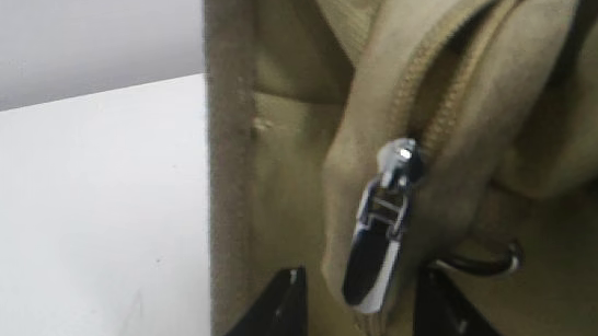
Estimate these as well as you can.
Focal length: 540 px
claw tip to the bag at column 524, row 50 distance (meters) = 0.07
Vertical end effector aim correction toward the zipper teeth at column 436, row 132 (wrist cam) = up
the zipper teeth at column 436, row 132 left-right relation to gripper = right
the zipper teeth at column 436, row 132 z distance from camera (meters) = 0.09
